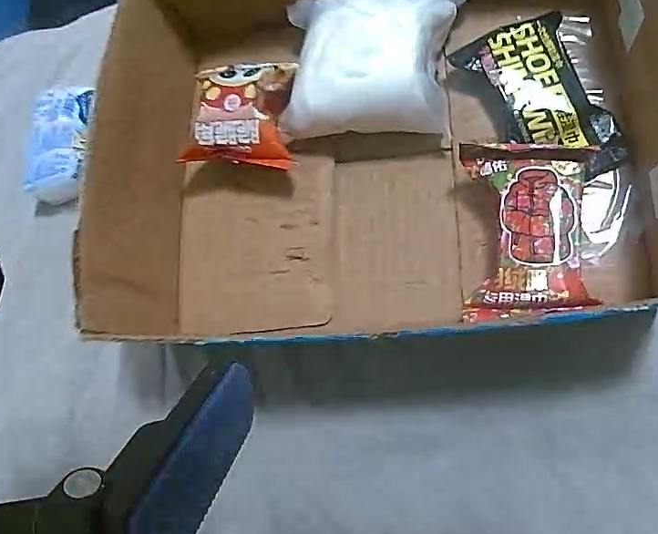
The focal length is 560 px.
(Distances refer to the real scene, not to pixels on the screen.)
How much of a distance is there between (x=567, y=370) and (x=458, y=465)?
0.285 ft

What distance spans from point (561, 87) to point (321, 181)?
0.169 metres

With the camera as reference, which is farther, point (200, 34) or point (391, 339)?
point (200, 34)

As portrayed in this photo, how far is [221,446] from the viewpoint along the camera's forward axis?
0.104 m

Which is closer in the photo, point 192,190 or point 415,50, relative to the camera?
point 415,50

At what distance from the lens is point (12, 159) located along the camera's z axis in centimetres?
47.8

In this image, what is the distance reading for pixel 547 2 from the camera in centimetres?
34.5

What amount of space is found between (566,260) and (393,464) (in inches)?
6.32

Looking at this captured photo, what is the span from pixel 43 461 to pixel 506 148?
42.5 cm

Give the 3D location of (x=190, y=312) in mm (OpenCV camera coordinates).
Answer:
(-97, 32, 384)

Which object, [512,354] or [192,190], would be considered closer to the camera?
[512,354]

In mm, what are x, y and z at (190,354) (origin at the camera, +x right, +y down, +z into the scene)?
(-98, 61, 382)

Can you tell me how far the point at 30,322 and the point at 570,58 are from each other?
47.1cm

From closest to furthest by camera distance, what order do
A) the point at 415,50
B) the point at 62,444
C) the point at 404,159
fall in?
the point at 415,50 < the point at 404,159 < the point at 62,444

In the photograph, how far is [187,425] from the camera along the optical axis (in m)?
0.094

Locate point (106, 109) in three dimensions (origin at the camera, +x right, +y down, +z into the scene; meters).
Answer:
(-0.144, -0.092, 0.325)

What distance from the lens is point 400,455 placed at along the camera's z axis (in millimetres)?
329

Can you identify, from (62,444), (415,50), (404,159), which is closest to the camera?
(415,50)

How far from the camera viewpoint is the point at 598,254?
309 millimetres

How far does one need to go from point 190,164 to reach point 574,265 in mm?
277

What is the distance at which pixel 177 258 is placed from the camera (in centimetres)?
39.2

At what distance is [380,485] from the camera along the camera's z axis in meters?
0.329

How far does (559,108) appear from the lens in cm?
31.2
